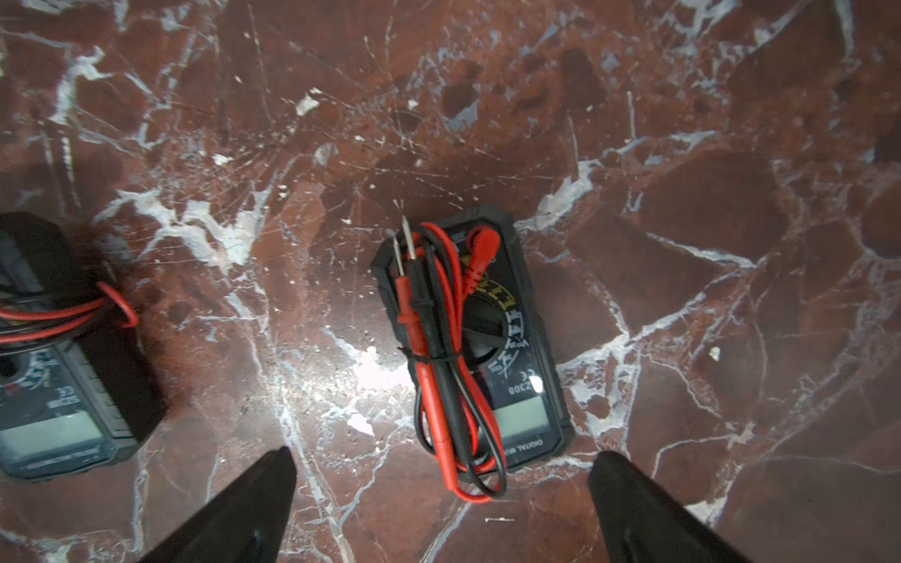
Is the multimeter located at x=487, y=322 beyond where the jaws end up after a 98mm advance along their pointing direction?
No
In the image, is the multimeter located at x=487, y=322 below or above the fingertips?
Above
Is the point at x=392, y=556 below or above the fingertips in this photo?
Below
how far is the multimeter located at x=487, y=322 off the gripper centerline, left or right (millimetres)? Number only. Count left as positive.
-20
